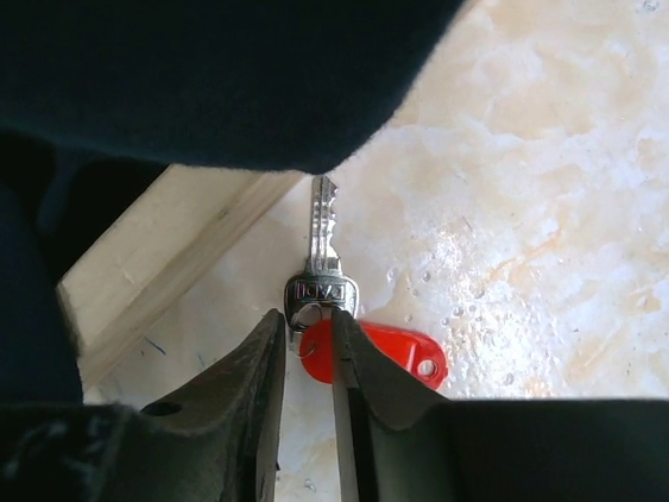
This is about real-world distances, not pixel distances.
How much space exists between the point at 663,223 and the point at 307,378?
5.13 inches

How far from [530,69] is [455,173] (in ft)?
0.139

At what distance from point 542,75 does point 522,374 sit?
0.328 ft

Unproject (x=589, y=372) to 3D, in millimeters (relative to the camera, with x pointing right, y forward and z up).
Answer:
(86, 157, -41)

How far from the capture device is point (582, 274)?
15.7cm

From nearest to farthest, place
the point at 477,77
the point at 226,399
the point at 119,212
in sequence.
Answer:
1. the point at 226,399
2. the point at 119,212
3. the point at 477,77

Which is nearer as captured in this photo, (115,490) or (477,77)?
(115,490)

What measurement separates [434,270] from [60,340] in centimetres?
11.1

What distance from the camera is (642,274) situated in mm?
157

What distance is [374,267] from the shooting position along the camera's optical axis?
157 millimetres

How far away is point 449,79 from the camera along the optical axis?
156 mm

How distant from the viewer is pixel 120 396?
15.8 centimetres

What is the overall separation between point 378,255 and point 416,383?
0.073m

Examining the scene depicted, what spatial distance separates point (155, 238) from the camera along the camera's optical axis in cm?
10.5

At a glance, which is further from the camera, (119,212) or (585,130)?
(585,130)

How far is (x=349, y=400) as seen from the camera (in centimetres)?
8.2

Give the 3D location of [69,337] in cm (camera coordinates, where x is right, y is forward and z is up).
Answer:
(-6.1, 10.5, -2.0)

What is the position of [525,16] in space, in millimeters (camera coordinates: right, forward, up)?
(64, 156, 78)

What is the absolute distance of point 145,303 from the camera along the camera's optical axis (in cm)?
11.5

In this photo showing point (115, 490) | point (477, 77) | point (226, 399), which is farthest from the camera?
point (477, 77)

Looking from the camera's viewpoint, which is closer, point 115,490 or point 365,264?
point 115,490

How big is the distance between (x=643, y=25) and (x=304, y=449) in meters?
0.181

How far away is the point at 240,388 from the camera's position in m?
0.083
